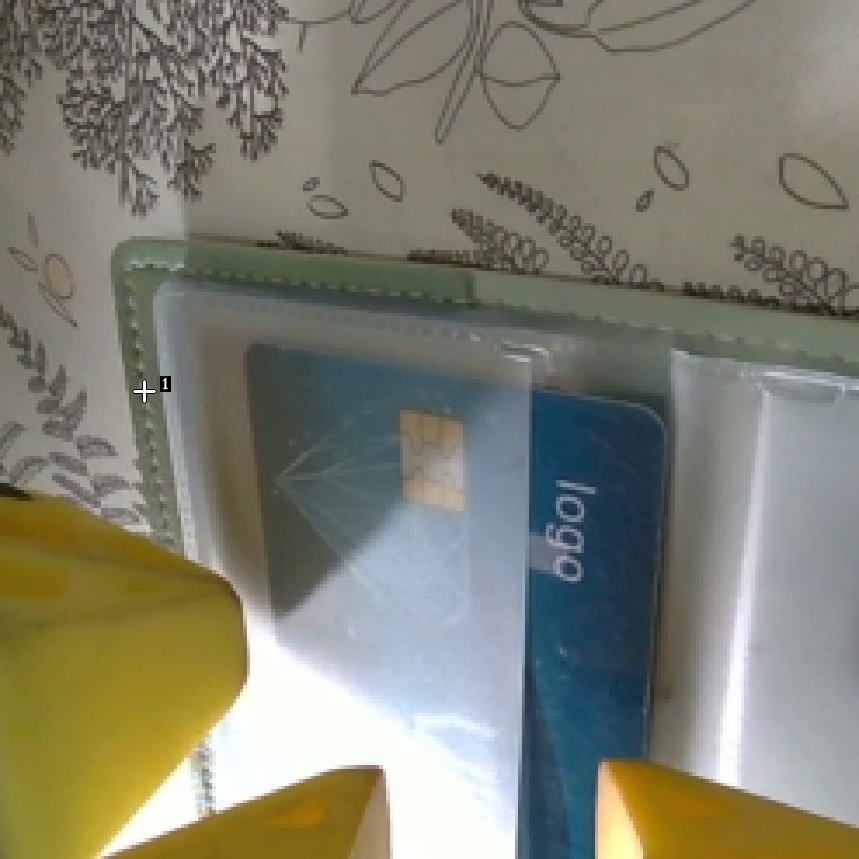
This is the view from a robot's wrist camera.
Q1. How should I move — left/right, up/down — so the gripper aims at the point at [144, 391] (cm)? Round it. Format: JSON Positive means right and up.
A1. {"right_cm": -5, "up_cm": 2}

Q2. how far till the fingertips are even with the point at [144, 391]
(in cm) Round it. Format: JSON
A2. {"result_cm": 7}

